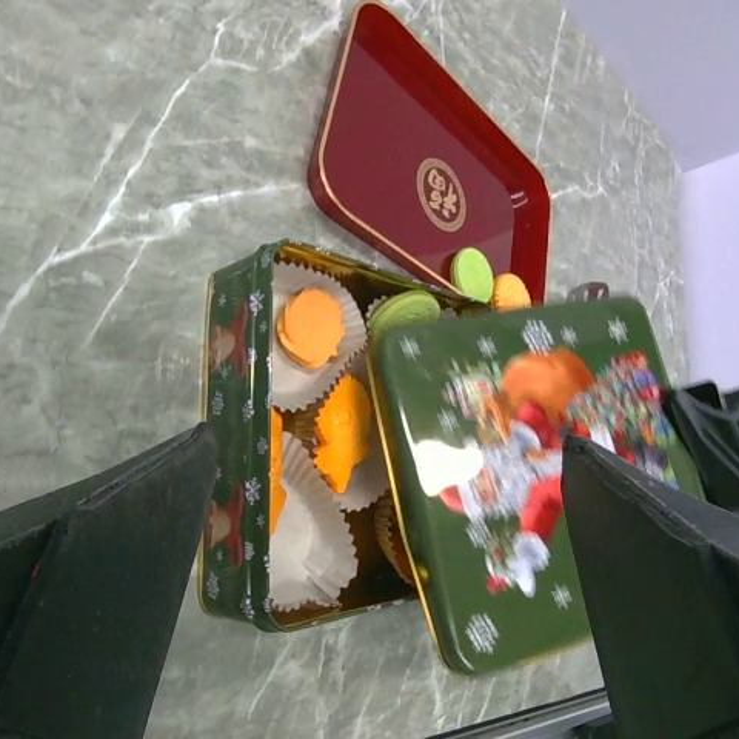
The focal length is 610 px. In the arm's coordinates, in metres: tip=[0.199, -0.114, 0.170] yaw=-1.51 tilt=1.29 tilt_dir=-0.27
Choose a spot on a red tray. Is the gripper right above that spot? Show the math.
Red tray: at (413, 171)
Going straight down, the gripper lands at: (113, 476)
Offset right in the image ≈ 0.173 m
Offset up in the image ≈ 0.225 m
Image right, in the arm's axes = (cos(yaw), sin(yaw)) = (cos(-1.51), sin(-1.51)) = (0.061, -0.998)
Image up, in the arm's axes = (-sin(yaw), cos(yaw)) = (0.998, 0.061)
Move = offset right * image right + offset up * image up = 0.173 * (0.061, -0.998) + 0.225 * (0.998, 0.061) = (0.235, -0.159) m
Goal = tip + move = (0.199, -0.114) + (0.235, -0.159) = (0.434, -0.273) m
Distance to move = sqrt(0.235^2 + (-0.159)^2) = 0.284 m
Lined up (within 0.02 m)? 0.284 >= 0.02, so no
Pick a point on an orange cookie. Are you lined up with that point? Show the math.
Orange cookie: at (508, 291)
Going straight down, the gripper lands at: (113, 476)
Offset right in the image ≈ 0.274 m
Offset up in the image ≈ 0.163 m
Image right, in the arm's axes = (cos(yaw), sin(yaw)) = (cos(-1.51), sin(-1.51)) = (0.061, -0.998)
Image up, in the arm's axes = (-sin(yaw), cos(yaw)) = (0.998, 0.061)
Move = offset right * image right + offset up * image up = 0.274 * (0.061, -0.998) + 0.163 * (0.998, 0.061) = (0.179, -0.264) m
Goal = tip + move = (0.199, -0.114) + (0.179, -0.264) = (0.378, -0.378) m
Distance to move = sqrt(0.179^2 + (-0.264)^2) = 0.319 m
Lined up (within 0.02 m)? 0.319 >= 0.02, so no
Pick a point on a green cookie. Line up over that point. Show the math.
Green cookie: at (473, 273)
Going straight down, the gripper lands at: (113, 476)
Offset right in the image ≈ 0.232 m
Offset up in the image ≈ 0.165 m
Image right, in the arm's axes = (cos(yaw), sin(yaw)) = (cos(-1.51), sin(-1.51)) = (0.061, -0.998)
Image up, in the arm's axes = (-sin(yaw), cos(yaw)) = (0.998, 0.061)
Move = offset right * image right + offset up * image up = 0.232 * (0.061, -0.998) + 0.165 * (0.998, 0.061) = (0.179, -0.221) m
Goal = tip + move = (0.199, -0.114) + (0.179, -0.221) = (0.378, -0.335) m
Distance to move = sqrt(0.179^2 + (-0.221)^2) = 0.284 m
Already lined up (within 0.02 m)? 0.284 >= 0.02, so no
